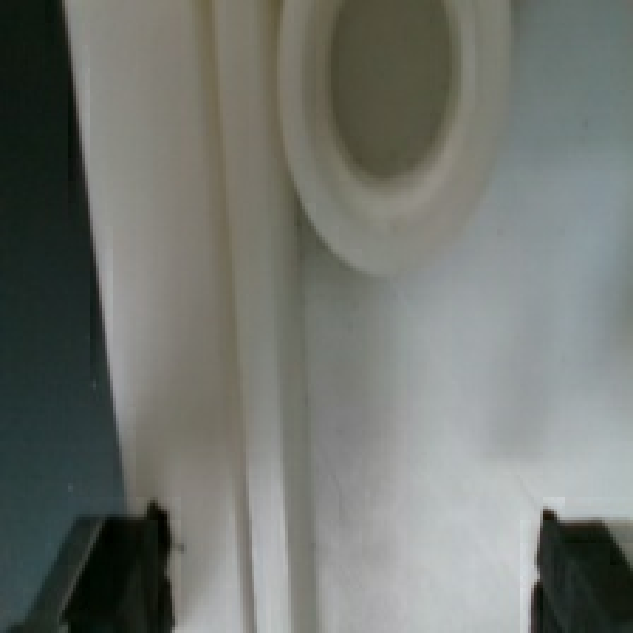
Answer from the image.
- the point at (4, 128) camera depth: 0.10 meters
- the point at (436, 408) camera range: 0.10 meters
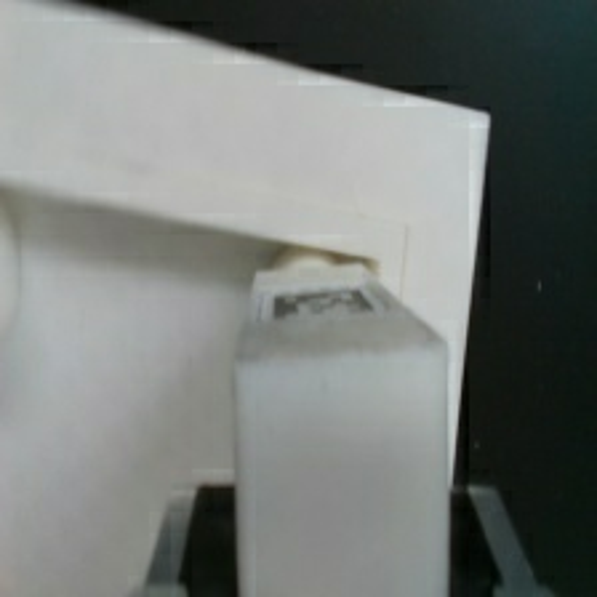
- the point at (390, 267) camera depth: 0.12 meters
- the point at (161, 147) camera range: 0.12 meters
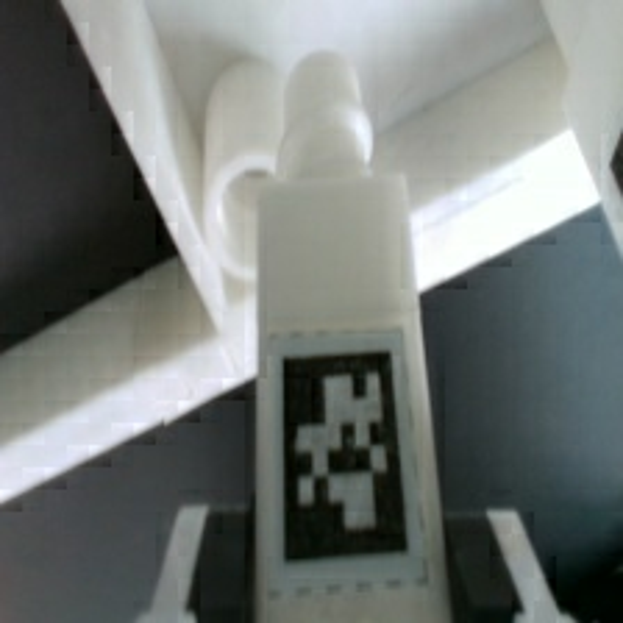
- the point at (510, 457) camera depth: 0.31 meters
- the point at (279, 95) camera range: 0.14 meters
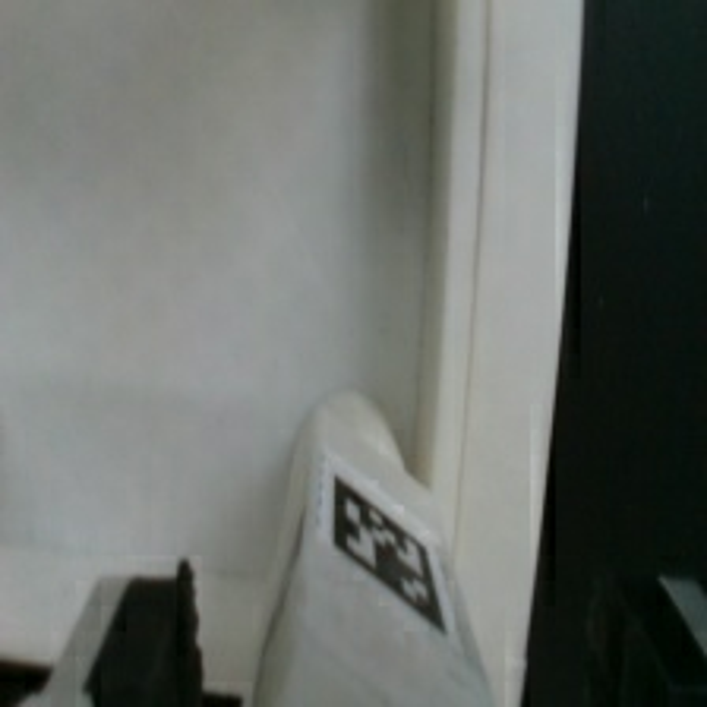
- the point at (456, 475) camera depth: 0.12 meters
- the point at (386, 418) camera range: 0.14 meters
